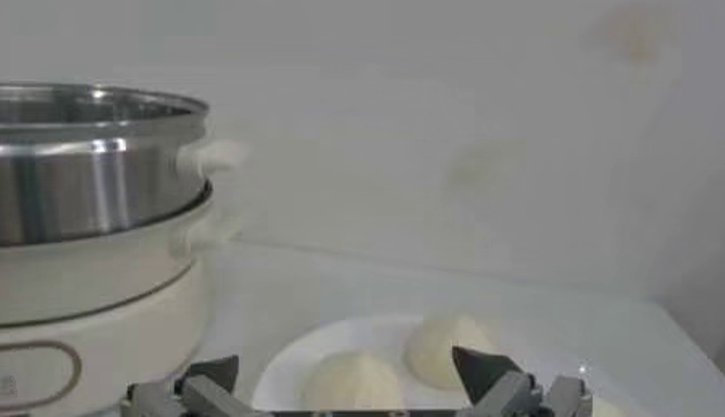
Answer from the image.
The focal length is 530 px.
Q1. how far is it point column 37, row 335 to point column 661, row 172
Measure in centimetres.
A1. About 69 cm.

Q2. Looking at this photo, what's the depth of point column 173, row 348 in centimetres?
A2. About 43 cm.

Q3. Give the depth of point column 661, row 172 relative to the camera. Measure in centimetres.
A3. About 68 cm.

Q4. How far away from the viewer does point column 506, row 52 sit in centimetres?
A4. About 67 cm.

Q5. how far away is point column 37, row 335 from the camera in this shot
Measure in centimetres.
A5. About 34 cm.

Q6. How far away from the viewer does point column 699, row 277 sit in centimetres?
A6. About 71 cm.

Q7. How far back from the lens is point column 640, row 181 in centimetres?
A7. About 68 cm.

